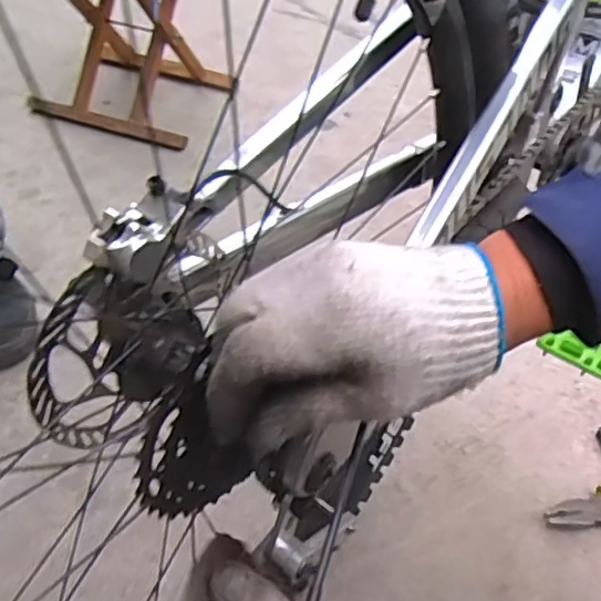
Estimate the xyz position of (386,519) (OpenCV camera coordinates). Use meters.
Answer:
(0.092, 0.232, 0.720)

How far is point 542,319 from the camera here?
0.316 metres

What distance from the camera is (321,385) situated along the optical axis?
30.6 centimetres

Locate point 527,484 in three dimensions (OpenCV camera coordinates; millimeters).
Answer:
(258, 209, 761)

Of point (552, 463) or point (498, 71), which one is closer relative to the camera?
point (498, 71)

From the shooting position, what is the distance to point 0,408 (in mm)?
776

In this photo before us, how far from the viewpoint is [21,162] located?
1.058 m

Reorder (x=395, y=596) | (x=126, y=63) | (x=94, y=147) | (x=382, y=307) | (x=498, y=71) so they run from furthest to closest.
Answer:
(x=126, y=63)
(x=94, y=147)
(x=395, y=596)
(x=498, y=71)
(x=382, y=307)

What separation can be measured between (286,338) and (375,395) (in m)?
0.051

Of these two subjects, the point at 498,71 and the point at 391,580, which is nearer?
the point at 498,71

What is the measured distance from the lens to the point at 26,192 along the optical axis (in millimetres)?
1040

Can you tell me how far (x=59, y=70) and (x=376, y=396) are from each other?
117.7 cm

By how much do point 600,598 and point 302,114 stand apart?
1.853ft

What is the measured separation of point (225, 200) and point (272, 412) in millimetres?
188

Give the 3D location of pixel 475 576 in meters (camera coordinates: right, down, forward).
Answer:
(0.178, 0.279, 0.686)

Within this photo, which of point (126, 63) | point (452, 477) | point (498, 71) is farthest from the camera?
point (126, 63)

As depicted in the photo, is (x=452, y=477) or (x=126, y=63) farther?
(x=126, y=63)

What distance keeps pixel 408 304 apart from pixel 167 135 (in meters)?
0.939

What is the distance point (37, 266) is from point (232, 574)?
684mm

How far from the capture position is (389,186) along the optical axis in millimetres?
577

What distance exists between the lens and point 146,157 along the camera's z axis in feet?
3.706

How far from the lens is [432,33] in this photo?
1.409 ft

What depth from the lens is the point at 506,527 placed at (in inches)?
28.61
